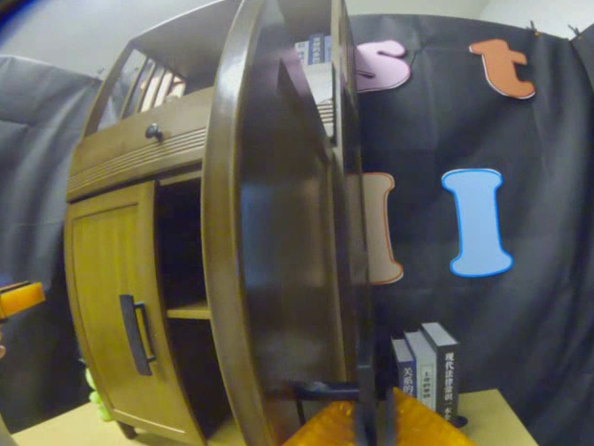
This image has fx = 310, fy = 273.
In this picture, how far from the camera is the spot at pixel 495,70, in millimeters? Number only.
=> 686
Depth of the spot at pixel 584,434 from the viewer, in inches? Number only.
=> 16
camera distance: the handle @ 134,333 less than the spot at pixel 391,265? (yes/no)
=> yes
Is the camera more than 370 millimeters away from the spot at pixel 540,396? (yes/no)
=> yes
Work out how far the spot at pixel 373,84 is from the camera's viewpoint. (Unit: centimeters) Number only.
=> 78
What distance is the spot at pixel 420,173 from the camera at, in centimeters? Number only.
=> 72
